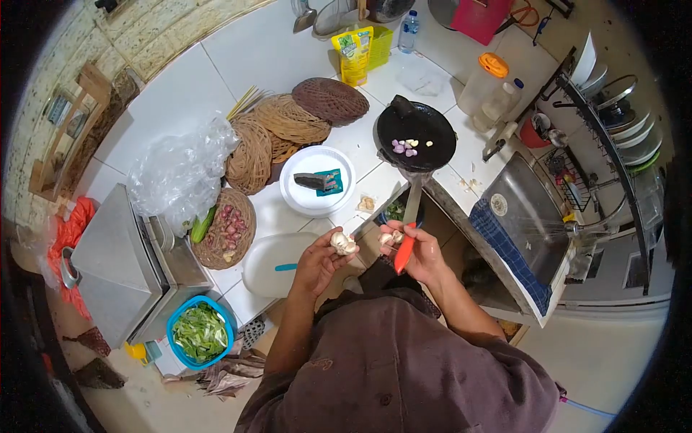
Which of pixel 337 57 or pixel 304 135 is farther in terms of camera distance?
pixel 337 57

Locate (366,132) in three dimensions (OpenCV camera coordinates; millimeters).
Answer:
(80, -252, 671)

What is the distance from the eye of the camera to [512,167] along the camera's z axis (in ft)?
2.299

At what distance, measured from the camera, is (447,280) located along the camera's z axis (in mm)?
369

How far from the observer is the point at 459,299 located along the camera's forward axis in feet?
1.141

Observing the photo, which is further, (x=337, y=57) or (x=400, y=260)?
(x=337, y=57)

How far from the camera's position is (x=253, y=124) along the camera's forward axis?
0.519 meters

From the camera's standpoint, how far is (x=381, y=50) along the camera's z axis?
65.3cm

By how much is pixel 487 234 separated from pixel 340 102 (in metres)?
0.598

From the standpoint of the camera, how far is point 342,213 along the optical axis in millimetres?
609

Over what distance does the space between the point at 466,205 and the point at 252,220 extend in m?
0.630

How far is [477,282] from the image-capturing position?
1.027m

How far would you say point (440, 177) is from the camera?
0.627m

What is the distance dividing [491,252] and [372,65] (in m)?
0.767

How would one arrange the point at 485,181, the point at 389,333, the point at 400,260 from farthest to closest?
the point at 485,181 → the point at 400,260 → the point at 389,333

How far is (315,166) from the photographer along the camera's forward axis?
626mm

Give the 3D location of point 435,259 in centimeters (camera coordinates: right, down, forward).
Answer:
(17.6, 8.8, 38.2)

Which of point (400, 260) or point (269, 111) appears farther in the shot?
point (269, 111)

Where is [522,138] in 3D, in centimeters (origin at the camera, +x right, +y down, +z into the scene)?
(66.3, -26.9, 57.3)

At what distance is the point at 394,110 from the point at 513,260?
2.020ft

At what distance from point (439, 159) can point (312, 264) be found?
1.553ft

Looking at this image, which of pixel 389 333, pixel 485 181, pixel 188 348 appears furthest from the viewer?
pixel 485 181

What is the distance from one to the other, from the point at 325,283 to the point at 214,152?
16.12 inches
